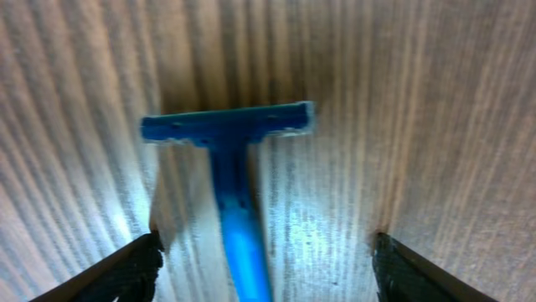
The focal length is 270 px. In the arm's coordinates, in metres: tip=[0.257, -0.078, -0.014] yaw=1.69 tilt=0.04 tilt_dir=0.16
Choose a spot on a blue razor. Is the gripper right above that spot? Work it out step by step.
Blue razor: at (234, 193)
Spot straight below the gripper: (265, 247)
Offset right in the picture ≈ -0.008 m
Offset up in the picture ≈ 0.035 m
Picture right, in the arm's axes = (cos(yaw), sin(yaw)) = (cos(1.69), sin(1.69)) = (-0.119, 0.993)
Picture up, in the arm's axes = (-sin(yaw), cos(yaw)) = (-0.993, -0.119)
Move = offset right * picture right + offset up * picture up = -0.008 * (-0.119, 0.993) + 0.035 * (-0.993, -0.119) = (-0.034, -0.012) m
Target = tip + move = (0.257, -0.078) + (-0.034, -0.012) = (0.223, -0.090) m
Distance to move = sqrt((-0.034)^2 + (-0.012)^2) = 0.036 m
Lined up (within 0.02 m)? 0.036 >= 0.02, so no
